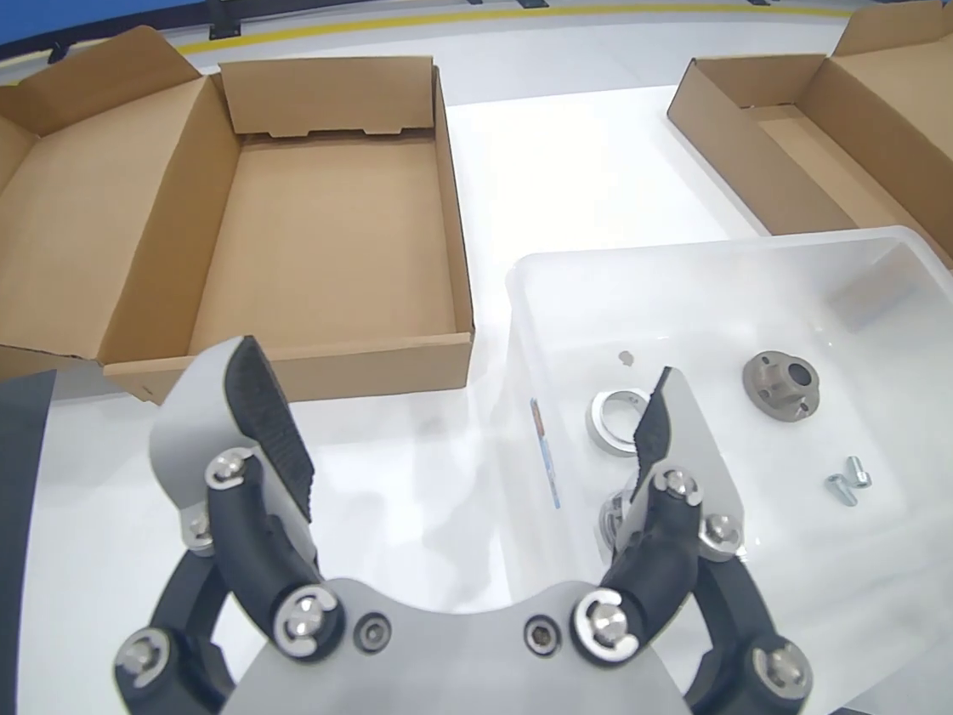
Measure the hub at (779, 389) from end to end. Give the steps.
Real span ≈ 4.6 cm
Edge pixels: (772, 418), (789, 355)
Span in pixels = √((789 - 772)² + (418 - 355)²) = 65 px
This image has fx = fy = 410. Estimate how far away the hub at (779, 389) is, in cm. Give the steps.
Depth = focal length · real span / span in pixels = 410 · 4.6 / 65 = 29.0 cm
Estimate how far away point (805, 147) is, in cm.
42.7
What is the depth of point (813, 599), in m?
0.225
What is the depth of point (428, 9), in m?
1.539
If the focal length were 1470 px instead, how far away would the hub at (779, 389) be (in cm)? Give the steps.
Depth = focal length · real span / span in pixels = 1470 · 4.6 / 65 = 104.0 cm
